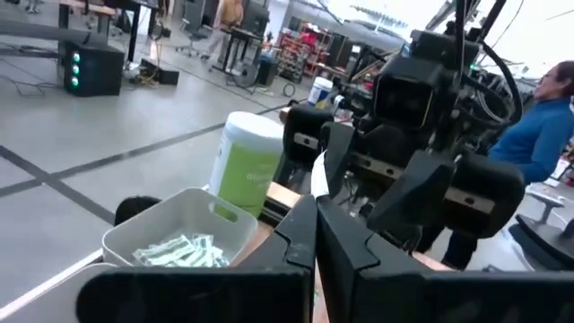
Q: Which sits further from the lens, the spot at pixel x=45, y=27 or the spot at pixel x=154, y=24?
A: The spot at pixel x=154, y=24
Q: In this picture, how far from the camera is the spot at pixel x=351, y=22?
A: 4.28 metres
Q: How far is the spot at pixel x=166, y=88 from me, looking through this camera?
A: 4.04 metres
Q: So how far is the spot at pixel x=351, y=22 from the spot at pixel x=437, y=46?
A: 4.57 metres
